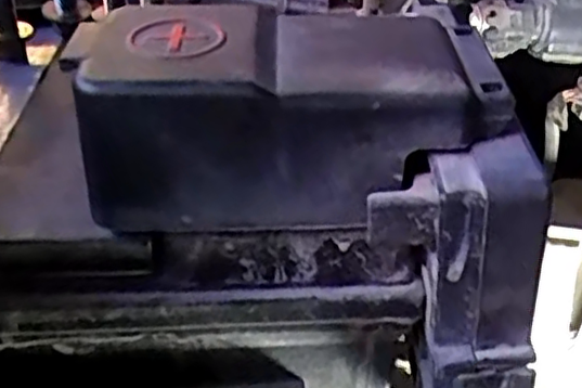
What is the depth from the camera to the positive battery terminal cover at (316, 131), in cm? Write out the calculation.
Edge pixels: (74, 107), (514, 107)
Real size across the line of sight ≈ 10.4 cm
Size in pixels = 514 - 74 = 440 px
Focal length ≈ 710 px
Depth = focal length × real size / size in pixels = 710 × 10.4 / 440 = 16.8 cm
